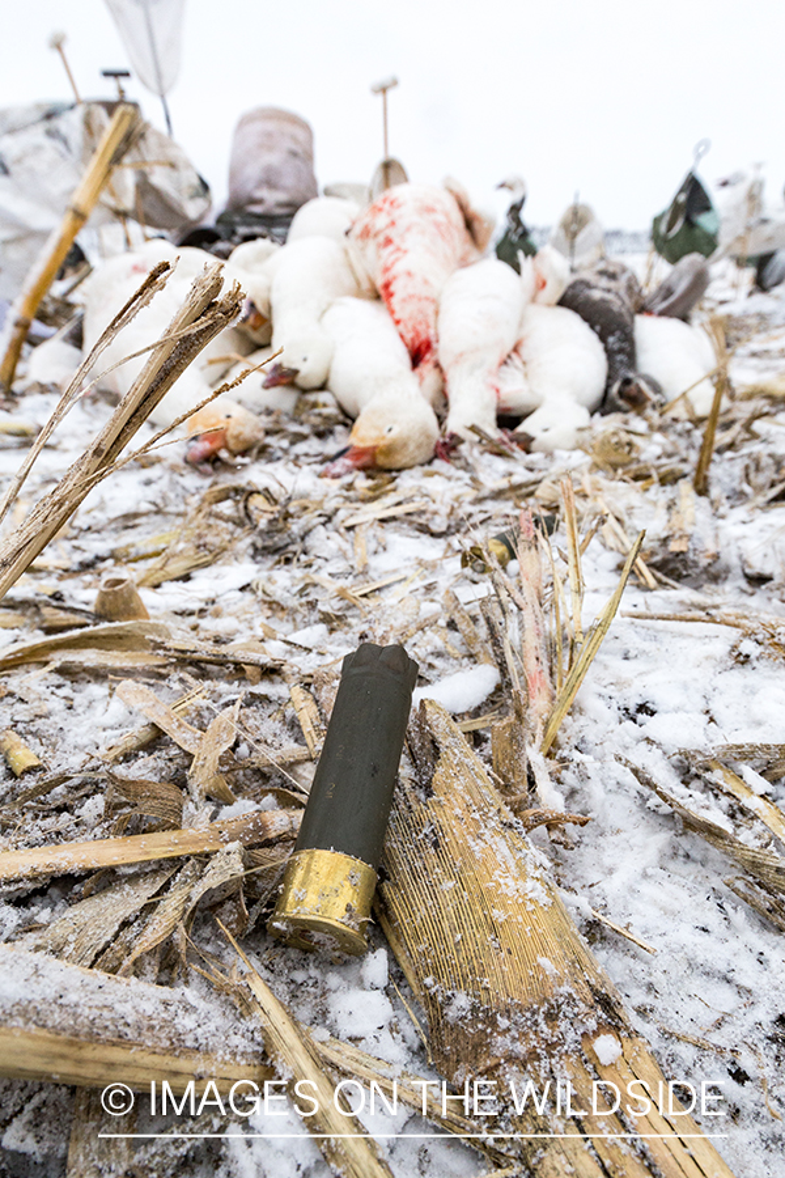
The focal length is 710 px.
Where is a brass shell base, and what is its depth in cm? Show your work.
Location: (325, 902)
Edge pixels: (298, 948), (351, 855)
Apparent size = √((351 - 298)² + (948 - 855)²) = 107 px
Actual size ≈ 2.3 cm
Distance from the camera = focal length · actual size / apparent size = 710 · 2.3 / 107 = 15.3 cm
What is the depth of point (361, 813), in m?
0.160
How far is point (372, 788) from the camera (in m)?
0.162
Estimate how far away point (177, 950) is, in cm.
15.6
